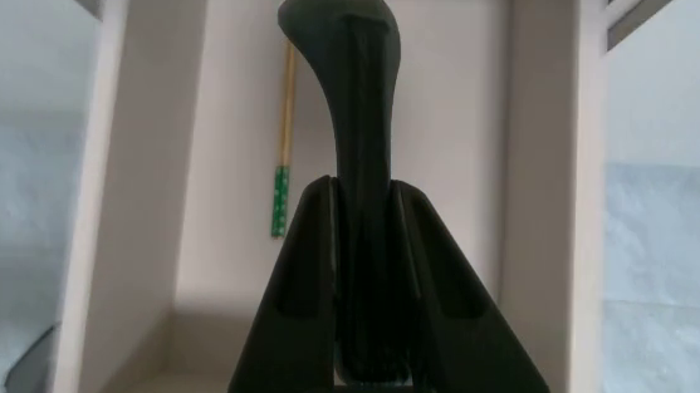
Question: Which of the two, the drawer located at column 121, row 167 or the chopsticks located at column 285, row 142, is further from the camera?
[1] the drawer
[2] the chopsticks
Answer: 2

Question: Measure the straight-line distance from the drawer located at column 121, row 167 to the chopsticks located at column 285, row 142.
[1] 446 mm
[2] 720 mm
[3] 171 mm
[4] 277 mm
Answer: 3

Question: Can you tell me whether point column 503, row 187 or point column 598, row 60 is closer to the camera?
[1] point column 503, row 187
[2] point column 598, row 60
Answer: 2

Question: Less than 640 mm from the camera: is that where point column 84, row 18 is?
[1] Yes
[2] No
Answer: 1

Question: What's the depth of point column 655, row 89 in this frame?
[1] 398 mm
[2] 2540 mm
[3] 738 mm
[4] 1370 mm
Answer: 1

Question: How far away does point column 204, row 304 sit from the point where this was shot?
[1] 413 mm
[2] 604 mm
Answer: 1

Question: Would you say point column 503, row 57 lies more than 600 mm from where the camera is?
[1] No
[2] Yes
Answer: 1

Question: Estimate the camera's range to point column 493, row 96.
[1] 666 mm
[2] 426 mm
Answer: 2

